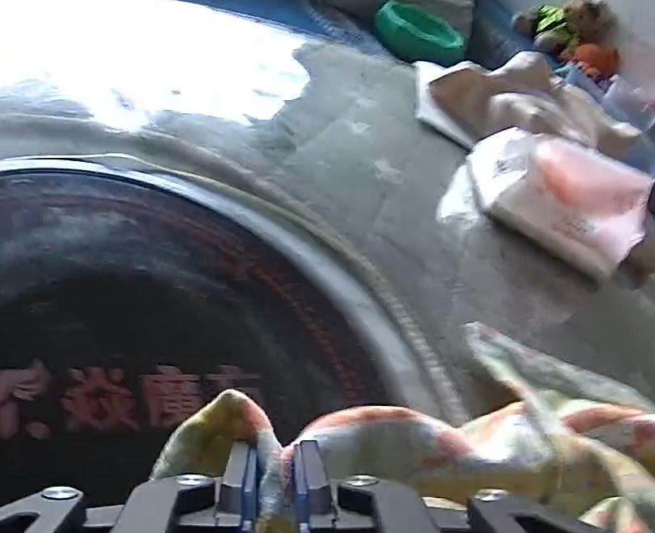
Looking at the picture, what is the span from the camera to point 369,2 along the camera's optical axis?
173.9cm

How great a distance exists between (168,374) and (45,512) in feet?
0.406

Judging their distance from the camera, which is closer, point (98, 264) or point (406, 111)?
point (98, 264)

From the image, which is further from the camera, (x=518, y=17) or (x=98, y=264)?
(x=518, y=17)

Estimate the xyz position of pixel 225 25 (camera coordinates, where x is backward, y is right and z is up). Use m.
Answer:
(-0.435, -0.075, 0.186)

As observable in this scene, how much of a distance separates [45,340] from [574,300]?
0.335 metres

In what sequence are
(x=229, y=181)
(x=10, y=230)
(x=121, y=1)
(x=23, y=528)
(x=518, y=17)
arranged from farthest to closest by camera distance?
(x=518, y=17), (x=121, y=1), (x=229, y=181), (x=10, y=230), (x=23, y=528)

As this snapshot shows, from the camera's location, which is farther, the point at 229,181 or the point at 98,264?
the point at 229,181

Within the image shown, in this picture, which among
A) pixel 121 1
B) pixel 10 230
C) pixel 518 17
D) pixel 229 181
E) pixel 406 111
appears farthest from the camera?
pixel 518 17

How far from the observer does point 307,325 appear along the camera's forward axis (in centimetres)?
25.4

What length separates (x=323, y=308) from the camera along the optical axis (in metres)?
0.266

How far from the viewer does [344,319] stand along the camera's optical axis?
0.268m

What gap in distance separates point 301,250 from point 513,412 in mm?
122

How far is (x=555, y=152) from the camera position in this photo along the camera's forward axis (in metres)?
0.402

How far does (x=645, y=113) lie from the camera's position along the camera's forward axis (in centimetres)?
146.2

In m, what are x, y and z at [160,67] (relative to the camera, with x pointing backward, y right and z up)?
(-0.346, -0.100, 0.122)

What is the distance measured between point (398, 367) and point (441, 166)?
21.1cm

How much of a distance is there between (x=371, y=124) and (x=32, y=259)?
276 mm

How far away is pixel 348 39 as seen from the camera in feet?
5.119

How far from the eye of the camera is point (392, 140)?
420 millimetres

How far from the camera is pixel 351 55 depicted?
51.2cm

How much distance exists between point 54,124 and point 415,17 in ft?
5.435

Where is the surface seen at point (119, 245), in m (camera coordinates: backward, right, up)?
(-0.234, -0.083, 0.009)
